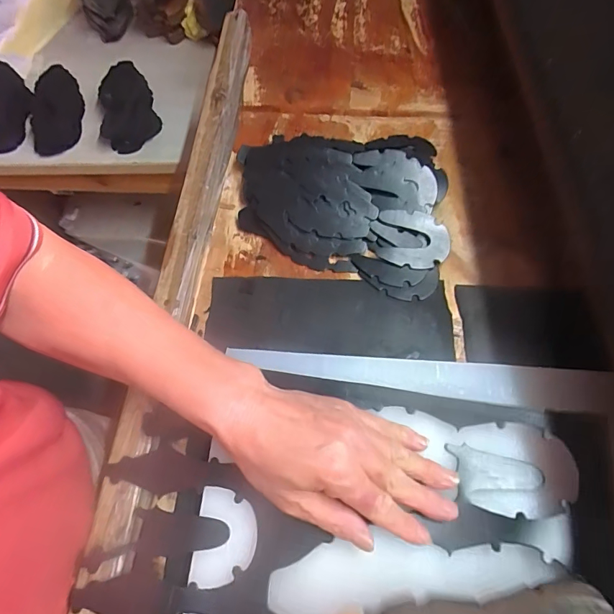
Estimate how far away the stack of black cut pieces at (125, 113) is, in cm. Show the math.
Edges: (128, 60), (128, 154)
Physical size ≈ 19.0 cm
Size in the image = 154 − 60 = 94 px
Focal length ≈ 420 px
Depth = focal length × physical size ÷ size in the image = 420 × 19.0 ÷ 94 = 84.9 cm
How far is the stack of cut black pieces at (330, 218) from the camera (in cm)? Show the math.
Edges: (238, 227), (446, 228)
Physical size ≈ 22.9 cm
Size in the image = √((446 − 238)² + (228 − 227)²) = 208 px
Depth = focal length × physical size ÷ size in the image = 420 × 22.9 ÷ 208 = 46.2 cm
